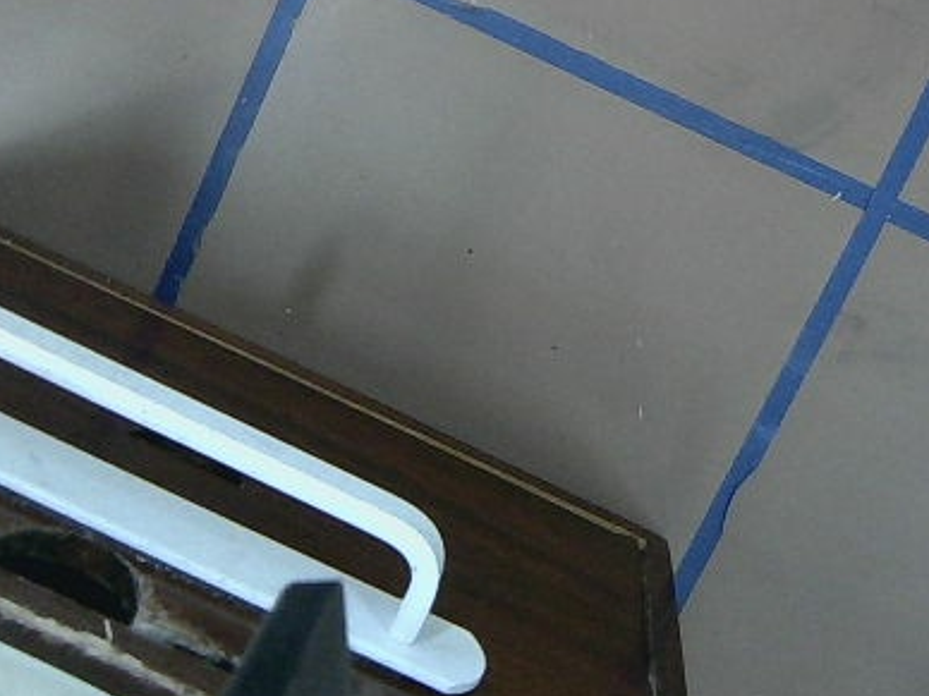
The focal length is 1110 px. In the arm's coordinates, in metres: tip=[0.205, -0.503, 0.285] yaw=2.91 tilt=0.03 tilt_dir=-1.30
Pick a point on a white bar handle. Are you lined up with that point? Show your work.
White bar handle: at (92, 376)
Spot straight below the gripper: (642, 286)
Offset right in the image ≈ -0.143 m
Offset up in the image ≈ 0.006 m (measured parallel to the ground, though from here the point appears below the landing spot)
Image right, in the arm's axes = (cos(yaw), sin(yaw)) = (cos(2.91), sin(2.91)) = (-0.973, 0.230)
Image up, in the arm's axes = (-sin(yaw), cos(yaw)) = (-0.230, -0.973)
Move = offset right × image right + offset up × image up = -0.143 × (-0.973, 0.230) + 0.006 × (-0.230, -0.973) = (0.138, -0.039) m
Target = tip + move = (0.205, -0.503) + (0.138, -0.039) = (0.343, -0.542) m
Distance to move = √(0.138² + (-0.039)²) = 0.143 m
Lined up (within 0.02 m)? 0.143 ≥ 0.02, so no
